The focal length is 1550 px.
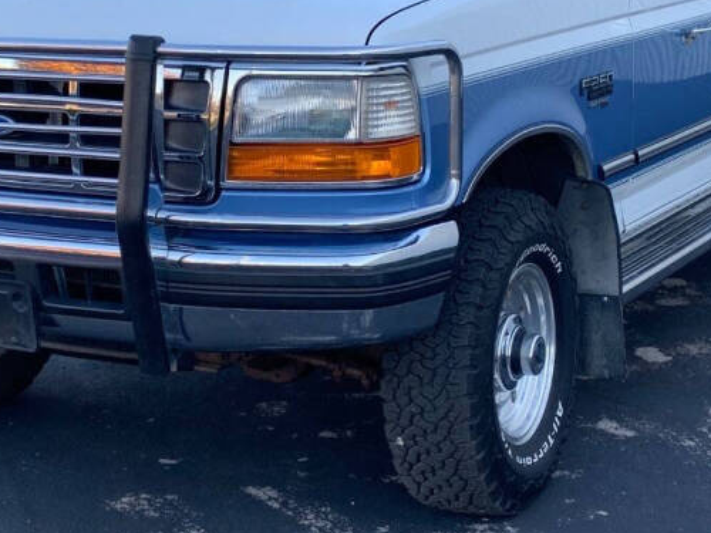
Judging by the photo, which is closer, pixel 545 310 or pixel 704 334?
pixel 545 310

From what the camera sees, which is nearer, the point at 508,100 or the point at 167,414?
the point at 508,100

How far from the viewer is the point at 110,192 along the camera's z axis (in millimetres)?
3738

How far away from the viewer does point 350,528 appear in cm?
428

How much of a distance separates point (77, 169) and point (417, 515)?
1.39 metres

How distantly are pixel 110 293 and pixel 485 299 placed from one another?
3.11ft

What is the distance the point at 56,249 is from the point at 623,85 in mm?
1929

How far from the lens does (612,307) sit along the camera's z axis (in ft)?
15.2

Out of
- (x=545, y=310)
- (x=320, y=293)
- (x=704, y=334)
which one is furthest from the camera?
(x=704, y=334)

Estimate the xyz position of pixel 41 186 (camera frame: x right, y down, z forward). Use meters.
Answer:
(-0.78, -0.20, 3.83)

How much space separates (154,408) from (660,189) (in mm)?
1859

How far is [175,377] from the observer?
220 inches

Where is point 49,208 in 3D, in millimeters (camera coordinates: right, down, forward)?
(-745, -142, 3772)

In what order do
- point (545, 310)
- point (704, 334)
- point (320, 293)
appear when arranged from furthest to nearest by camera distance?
point (704, 334)
point (545, 310)
point (320, 293)

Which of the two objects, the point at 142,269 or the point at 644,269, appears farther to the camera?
the point at 644,269

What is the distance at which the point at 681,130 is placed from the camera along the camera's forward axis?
528cm

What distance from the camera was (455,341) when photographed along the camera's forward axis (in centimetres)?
395

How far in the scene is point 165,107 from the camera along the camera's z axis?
12.0 feet

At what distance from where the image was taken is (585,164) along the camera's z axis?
454 centimetres

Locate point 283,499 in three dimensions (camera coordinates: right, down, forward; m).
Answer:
(-0.21, 0.67, 4.48)

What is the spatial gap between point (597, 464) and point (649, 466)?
15cm

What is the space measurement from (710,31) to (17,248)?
8.97 feet

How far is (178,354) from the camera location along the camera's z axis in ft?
12.7
